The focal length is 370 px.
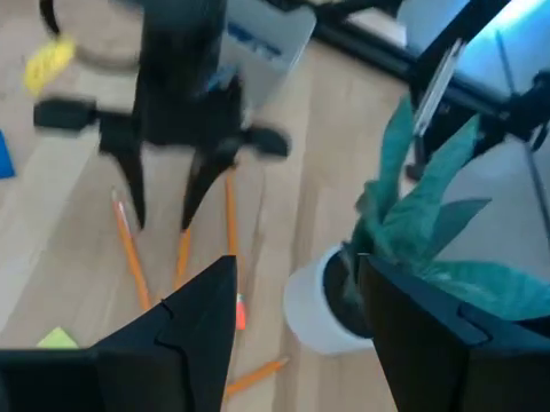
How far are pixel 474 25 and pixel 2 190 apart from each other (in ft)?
2.097

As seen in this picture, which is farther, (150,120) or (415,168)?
(415,168)

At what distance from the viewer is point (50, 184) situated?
1.132 feet

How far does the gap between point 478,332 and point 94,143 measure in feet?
1.304

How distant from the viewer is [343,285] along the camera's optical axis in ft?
1.106

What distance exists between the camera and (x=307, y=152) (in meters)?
0.496

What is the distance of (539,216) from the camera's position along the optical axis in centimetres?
214.2

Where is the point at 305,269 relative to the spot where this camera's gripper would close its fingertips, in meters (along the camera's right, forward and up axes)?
(0.022, 0.258, -0.043)

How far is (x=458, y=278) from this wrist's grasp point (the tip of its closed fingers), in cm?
19.8

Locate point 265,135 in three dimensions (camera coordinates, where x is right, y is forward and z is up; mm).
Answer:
(-8, 288, 54)

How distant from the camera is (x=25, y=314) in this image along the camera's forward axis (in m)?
0.292

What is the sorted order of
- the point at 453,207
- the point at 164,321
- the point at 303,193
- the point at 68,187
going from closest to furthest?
1. the point at 164,321
2. the point at 453,207
3. the point at 68,187
4. the point at 303,193

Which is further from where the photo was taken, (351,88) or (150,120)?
(351,88)

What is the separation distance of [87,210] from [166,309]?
320mm

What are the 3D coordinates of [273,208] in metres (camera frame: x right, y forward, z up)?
(-0.002, 0.434, -0.003)

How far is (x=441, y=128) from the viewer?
2.341ft

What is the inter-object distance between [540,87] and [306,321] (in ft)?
2.102

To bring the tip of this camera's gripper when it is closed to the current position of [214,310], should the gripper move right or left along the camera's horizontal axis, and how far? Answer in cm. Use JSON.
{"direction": "left", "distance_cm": 2.0}

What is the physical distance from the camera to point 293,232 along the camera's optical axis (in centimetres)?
43.0

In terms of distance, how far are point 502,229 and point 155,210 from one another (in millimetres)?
2039

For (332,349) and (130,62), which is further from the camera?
(130,62)

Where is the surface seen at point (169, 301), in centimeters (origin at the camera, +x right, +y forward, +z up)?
(-2.2, 7.5, -1.9)

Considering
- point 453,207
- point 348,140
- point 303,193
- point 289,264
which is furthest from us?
point 348,140

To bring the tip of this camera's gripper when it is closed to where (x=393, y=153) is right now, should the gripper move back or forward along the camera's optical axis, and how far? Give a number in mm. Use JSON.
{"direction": "forward", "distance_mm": 165}

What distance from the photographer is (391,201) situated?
284mm

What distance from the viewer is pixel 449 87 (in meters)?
0.673

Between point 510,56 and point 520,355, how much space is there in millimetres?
3608
